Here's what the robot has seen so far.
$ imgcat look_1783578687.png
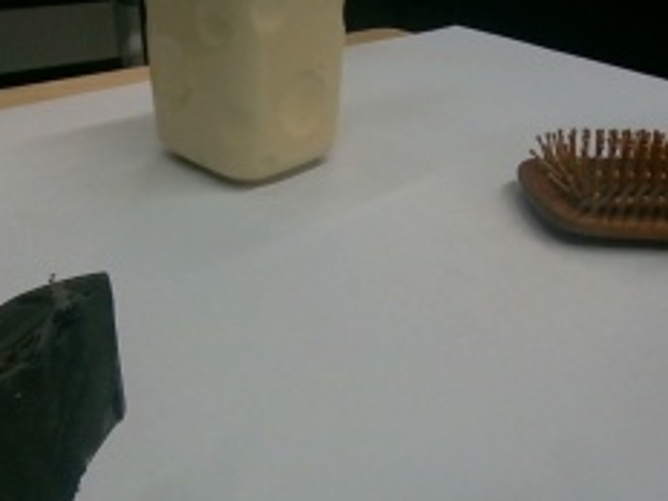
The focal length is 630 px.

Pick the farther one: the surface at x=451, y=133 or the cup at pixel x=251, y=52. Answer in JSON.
{"result": "surface at x=451, y=133"}
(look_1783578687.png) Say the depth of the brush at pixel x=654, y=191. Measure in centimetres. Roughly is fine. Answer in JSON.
{"result_cm": 30}
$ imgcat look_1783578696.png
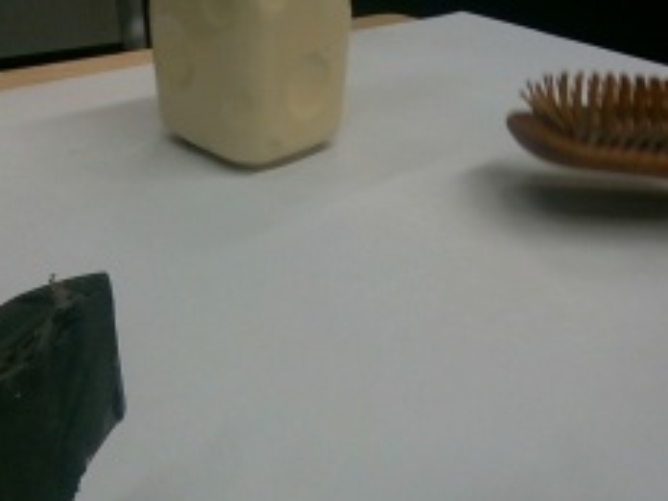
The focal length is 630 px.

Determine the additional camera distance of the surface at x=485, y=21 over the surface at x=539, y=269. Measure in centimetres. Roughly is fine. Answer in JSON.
{"result_cm": 42}
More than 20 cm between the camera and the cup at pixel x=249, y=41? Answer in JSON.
{"result": true}
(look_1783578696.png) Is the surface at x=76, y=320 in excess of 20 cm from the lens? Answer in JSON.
{"result": false}
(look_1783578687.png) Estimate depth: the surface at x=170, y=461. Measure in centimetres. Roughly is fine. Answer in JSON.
{"result_cm": 18}
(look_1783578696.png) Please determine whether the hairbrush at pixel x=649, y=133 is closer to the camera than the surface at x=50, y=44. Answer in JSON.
{"result": true}
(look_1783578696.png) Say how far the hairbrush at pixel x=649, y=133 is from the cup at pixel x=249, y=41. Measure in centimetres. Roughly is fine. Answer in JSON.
{"result_cm": 19}
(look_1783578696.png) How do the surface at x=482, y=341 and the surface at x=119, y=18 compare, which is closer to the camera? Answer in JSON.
{"result": "surface at x=482, y=341"}
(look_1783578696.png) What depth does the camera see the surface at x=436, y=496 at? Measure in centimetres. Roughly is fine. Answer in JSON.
{"result_cm": 17}
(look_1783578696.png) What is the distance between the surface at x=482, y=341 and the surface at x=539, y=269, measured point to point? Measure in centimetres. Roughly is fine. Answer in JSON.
{"result_cm": 6}
